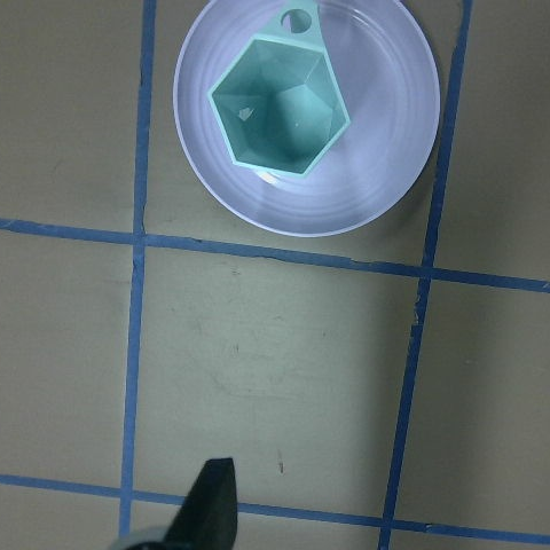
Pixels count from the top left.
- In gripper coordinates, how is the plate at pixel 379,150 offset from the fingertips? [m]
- 0.007 m right; 0.128 m up; 0.281 m forward.
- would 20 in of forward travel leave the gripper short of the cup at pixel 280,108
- Nope.
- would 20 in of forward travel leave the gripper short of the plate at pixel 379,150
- Nope.
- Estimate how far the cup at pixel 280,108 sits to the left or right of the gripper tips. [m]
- 0.072 m left.
